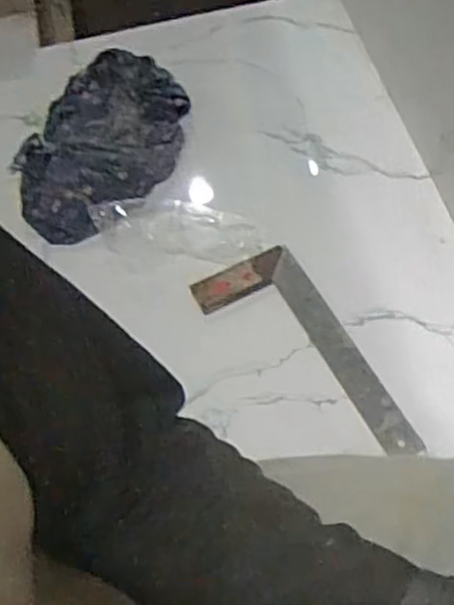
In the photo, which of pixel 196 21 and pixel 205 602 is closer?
pixel 205 602

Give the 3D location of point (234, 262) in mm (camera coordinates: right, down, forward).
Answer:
(12, -49, 871)

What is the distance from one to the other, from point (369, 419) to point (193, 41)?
2.534ft

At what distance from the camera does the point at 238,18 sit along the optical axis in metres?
1.24

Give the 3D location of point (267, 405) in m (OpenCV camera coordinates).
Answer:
(0.046, 0.112, 0.749)

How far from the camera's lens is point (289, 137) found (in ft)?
3.33

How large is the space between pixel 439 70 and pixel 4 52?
2.272 ft

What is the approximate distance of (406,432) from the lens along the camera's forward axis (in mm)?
701

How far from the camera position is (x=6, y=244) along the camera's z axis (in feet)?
1.00

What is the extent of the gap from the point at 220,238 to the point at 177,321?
135 mm

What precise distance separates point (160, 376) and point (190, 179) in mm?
635

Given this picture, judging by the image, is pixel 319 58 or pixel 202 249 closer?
pixel 202 249

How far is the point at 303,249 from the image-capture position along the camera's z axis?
3.126ft

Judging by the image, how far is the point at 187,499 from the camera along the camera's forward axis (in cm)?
37.3

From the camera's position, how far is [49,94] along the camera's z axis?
43.11 inches

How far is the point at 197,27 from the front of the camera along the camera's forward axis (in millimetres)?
1224

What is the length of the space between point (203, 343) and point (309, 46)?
1.999 feet

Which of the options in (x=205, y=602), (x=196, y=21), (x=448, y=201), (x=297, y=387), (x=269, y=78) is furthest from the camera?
(x=196, y=21)

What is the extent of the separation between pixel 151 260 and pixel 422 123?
51.9cm

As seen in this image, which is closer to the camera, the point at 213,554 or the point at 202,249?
the point at 213,554

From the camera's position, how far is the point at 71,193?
931 mm

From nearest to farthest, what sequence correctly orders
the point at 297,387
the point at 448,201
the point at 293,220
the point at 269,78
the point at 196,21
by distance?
the point at 297,387, the point at 448,201, the point at 293,220, the point at 269,78, the point at 196,21

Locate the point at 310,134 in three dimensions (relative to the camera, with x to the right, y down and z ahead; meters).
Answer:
(0.123, -0.243, 1.009)
